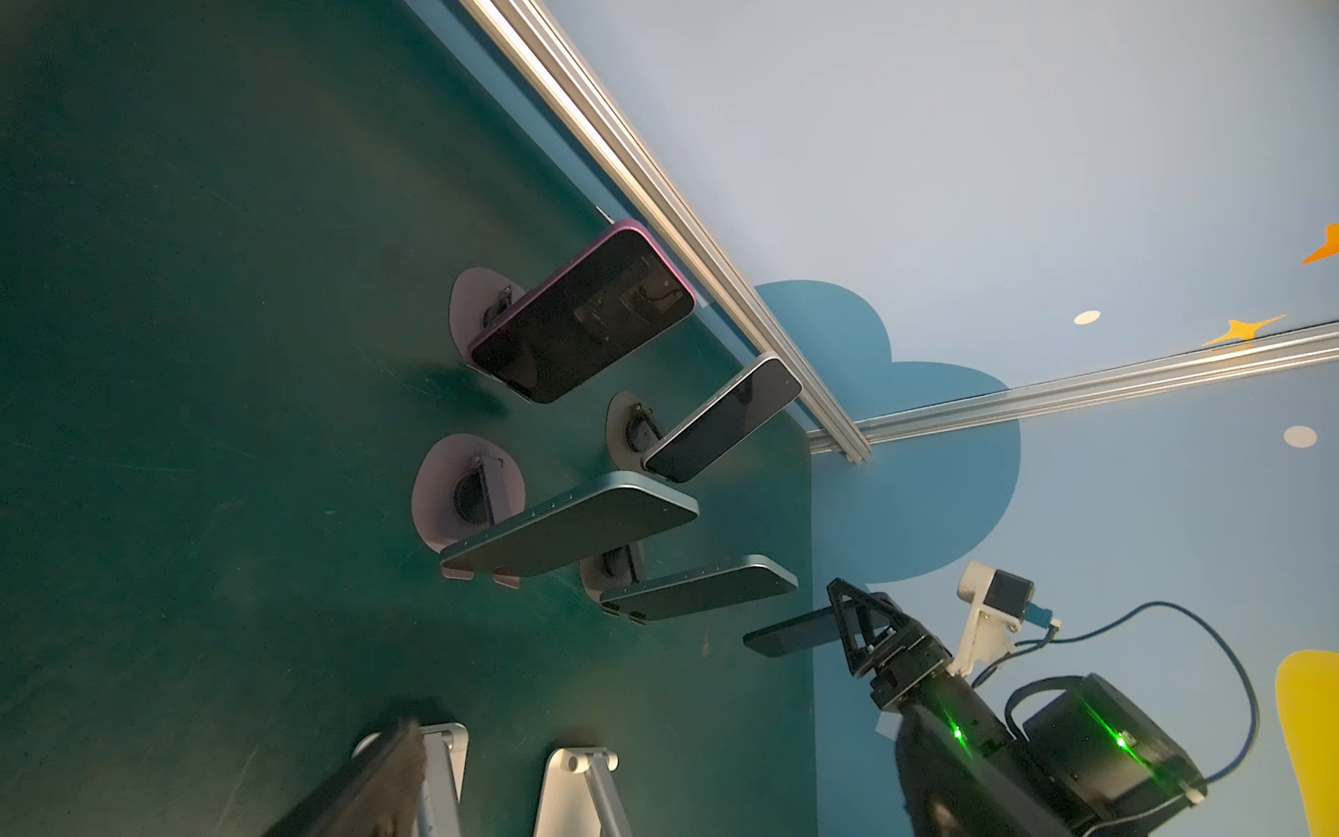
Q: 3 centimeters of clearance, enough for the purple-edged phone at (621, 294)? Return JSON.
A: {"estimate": false}
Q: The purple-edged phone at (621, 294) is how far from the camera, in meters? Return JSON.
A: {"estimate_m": 0.277}
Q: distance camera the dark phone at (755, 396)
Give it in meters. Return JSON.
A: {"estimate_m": 0.389}
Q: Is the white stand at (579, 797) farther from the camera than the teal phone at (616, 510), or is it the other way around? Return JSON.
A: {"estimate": "white stand"}
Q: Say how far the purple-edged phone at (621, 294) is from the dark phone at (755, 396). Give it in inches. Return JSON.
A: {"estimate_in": 6.2}
